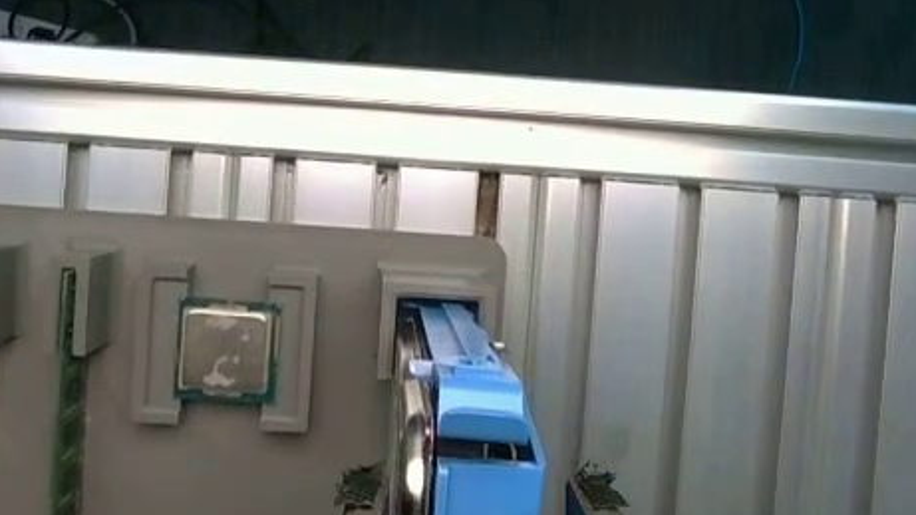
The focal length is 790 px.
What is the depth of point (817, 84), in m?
1.140
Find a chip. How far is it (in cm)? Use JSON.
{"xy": [225, 352], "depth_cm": 28.4}
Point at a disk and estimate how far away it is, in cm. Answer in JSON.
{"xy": [483, 478], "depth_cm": 14.8}
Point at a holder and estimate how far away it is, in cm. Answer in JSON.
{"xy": [171, 508], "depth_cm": 29.5}
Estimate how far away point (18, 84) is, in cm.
30.1
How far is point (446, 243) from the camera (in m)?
0.299
